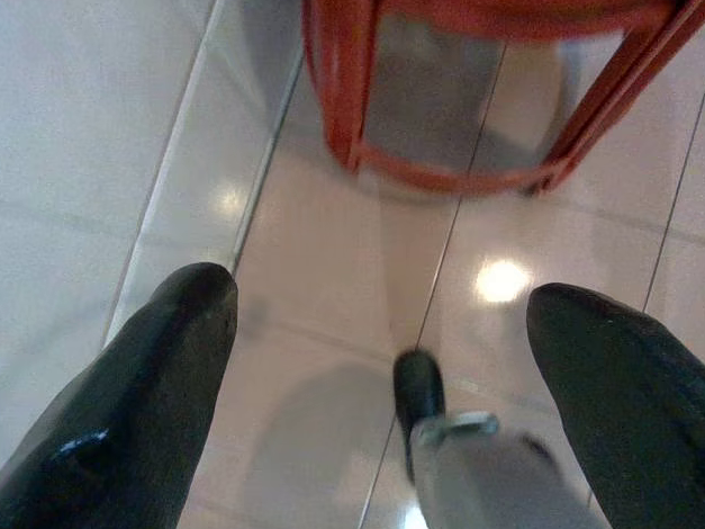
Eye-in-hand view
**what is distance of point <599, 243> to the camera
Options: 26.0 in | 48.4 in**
26.0 in

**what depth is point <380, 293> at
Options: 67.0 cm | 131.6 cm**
67.0 cm

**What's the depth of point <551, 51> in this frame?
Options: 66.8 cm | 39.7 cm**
66.8 cm

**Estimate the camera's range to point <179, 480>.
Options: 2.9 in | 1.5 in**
2.9 in

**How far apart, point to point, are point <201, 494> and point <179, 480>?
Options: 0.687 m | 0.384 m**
0.687 m

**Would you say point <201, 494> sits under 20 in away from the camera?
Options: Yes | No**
No

